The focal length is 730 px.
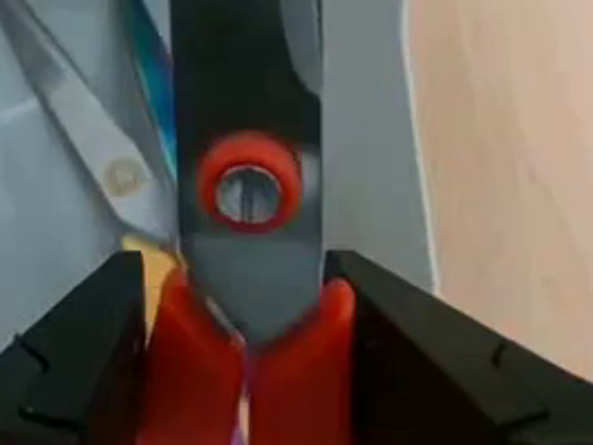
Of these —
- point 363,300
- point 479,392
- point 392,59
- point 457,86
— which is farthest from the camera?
point 457,86

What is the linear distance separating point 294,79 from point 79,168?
0.156 m

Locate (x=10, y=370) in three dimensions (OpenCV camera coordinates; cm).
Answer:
(-2.7, 1.4, 6.6)

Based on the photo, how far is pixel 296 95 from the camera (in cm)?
7.4

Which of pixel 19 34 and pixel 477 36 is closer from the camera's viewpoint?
pixel 19 34

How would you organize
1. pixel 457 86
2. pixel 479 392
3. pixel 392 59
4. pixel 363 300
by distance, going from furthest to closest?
pixel 457 86, pixel 392 59, pixel 363 300, pixel 479 392

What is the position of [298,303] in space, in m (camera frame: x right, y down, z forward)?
(0.000, 0.009, 0.083)

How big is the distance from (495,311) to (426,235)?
0.079 metres

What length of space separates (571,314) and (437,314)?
20.8 centimetres

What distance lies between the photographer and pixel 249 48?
7.2 centimetres

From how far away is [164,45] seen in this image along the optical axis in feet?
0.714

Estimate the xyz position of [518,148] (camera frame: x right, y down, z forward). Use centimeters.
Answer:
(7.8, -2.7, 27.8)

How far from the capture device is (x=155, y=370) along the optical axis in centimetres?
8.4

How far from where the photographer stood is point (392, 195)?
21.1cm

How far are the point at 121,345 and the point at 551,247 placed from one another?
0.229 meters

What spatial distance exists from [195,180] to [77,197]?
0.149m

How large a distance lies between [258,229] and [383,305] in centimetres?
2.0

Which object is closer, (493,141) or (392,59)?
(392,59)

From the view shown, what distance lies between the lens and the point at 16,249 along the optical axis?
20.6 centimetres

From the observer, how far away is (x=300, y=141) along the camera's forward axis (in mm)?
75

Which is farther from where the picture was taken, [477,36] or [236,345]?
[477,36]

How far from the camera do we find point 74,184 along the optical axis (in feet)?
0.701

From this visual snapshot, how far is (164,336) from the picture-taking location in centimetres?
8.2
